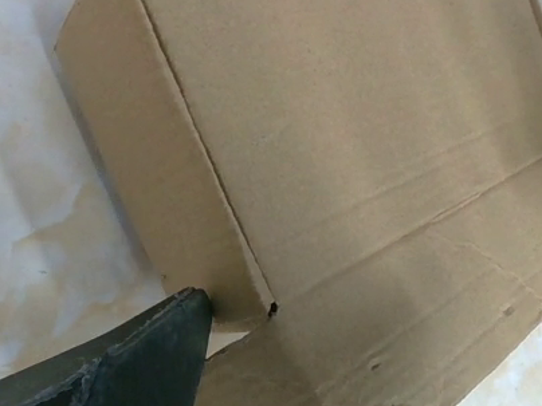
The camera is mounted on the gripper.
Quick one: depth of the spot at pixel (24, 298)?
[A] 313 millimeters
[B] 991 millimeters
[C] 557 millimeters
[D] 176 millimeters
D
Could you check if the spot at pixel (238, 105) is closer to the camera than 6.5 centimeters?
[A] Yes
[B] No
B
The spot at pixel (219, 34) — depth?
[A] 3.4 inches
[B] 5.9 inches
B
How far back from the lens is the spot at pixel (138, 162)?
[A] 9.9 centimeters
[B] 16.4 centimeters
B
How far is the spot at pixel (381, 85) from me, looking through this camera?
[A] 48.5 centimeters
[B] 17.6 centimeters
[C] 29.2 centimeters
B
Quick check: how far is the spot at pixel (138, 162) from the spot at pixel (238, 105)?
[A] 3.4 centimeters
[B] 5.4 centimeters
A
